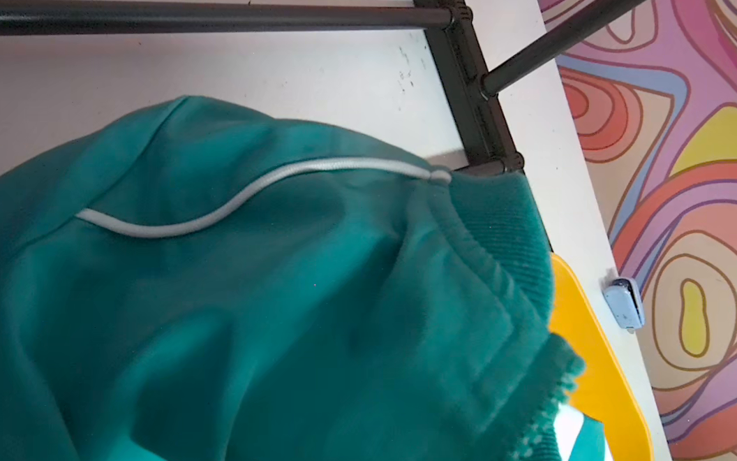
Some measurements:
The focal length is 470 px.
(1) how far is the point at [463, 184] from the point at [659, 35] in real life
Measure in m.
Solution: roughly 0.67 metres
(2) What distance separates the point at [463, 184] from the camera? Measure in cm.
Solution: roughly 16 centimetres
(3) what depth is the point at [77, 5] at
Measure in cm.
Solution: roughly 28 centimetres
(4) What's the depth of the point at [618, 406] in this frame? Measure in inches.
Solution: roughly 20 inches
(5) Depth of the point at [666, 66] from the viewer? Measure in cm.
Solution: roughly 69 centimetres
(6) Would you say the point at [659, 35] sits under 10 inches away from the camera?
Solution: no
